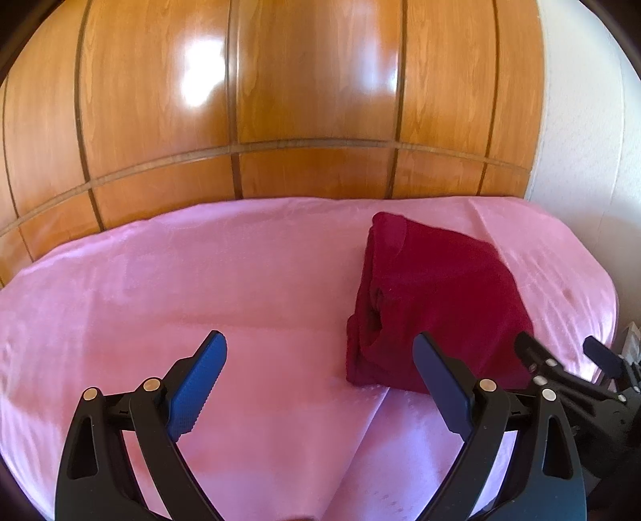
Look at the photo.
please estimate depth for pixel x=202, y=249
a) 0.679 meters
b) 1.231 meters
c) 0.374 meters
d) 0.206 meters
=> c)
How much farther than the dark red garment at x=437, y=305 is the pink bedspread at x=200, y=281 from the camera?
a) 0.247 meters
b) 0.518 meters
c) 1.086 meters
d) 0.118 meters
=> d)
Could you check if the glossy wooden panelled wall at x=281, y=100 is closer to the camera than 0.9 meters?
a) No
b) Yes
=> b)
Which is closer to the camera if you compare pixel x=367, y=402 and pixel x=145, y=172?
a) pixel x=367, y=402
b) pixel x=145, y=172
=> a)
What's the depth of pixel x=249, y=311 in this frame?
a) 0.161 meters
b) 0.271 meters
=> b)
